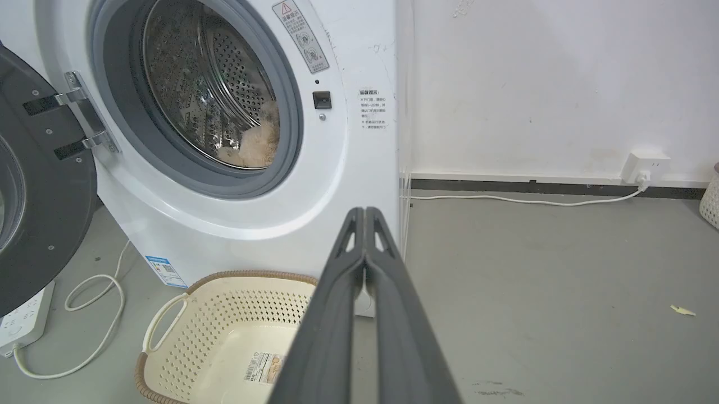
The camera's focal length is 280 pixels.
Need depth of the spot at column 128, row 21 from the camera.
roughly 38.2 cm
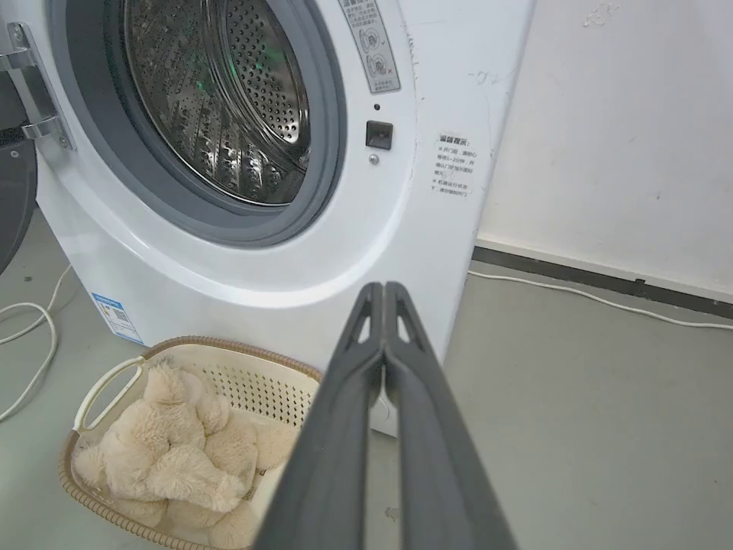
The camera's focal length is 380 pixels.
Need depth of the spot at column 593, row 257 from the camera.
roughly 84.2 cm
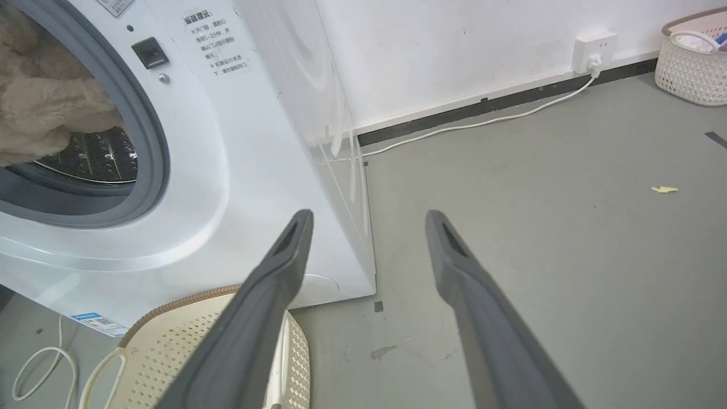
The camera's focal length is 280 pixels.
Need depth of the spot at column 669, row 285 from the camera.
roughly 41.8 cm
